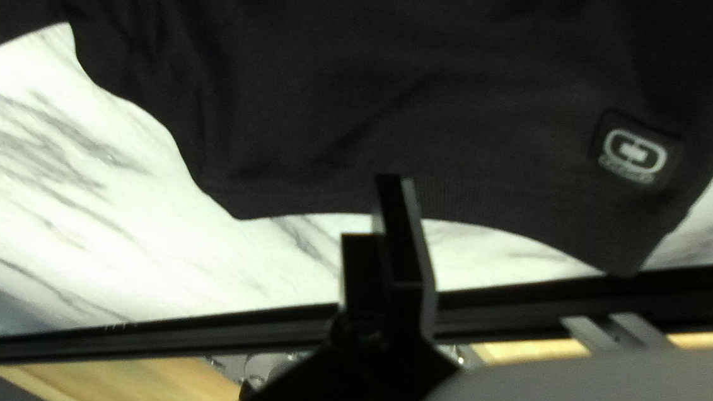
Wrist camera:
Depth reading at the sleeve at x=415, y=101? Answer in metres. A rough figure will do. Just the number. 0.20
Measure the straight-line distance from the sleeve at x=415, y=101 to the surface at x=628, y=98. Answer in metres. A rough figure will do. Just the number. 0.06
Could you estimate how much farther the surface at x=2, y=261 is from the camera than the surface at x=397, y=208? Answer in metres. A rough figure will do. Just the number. 0.25
